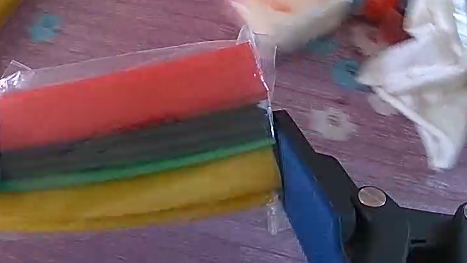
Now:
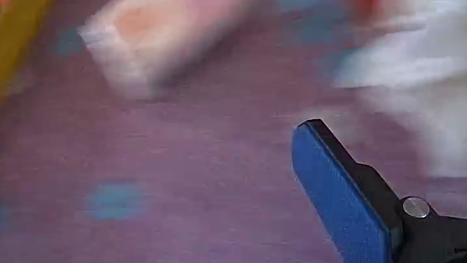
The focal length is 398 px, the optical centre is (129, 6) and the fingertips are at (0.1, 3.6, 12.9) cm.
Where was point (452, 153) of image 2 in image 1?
[435, 147]
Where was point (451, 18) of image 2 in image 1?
[444, 35]
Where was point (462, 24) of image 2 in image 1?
[452, 40]
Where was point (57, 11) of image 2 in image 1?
out of view
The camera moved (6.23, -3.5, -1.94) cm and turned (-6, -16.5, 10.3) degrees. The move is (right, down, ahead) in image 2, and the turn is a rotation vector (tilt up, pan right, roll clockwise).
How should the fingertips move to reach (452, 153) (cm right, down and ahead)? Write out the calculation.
Same point in image 1: (435, 147)
Lens distortion: too large to triangulate
Estimated depth ≈ 11.5 cm
Right of the camera ≈ 13.3 cm
Down from the camera ≈ 6.1 cm
Offset = (right, down, depth) − fingertips = (13.3, 6.1, 11.5) − (0.1, 3.6, 12.9) = (13.2, 2.5, -1.4) cm
Is that point where the fingertips would close? no
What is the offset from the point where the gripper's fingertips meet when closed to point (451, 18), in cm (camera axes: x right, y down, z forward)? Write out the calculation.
Same point in image 1: (444, 35)
Lens distortion: too large to triangulate
Estimated depth ≈ 11.3 cm
Right of the camera ≈ 12.1 cm
Down from the camera ≈ 0.4 cm
Offset = (right, down, depth) − fingertips = (12.1, 0.4, 11.3) − (0.1, 3.6, 12.9) = (12.0, -3.2, -1.6) cm
Is that point where the fingertips would close? no
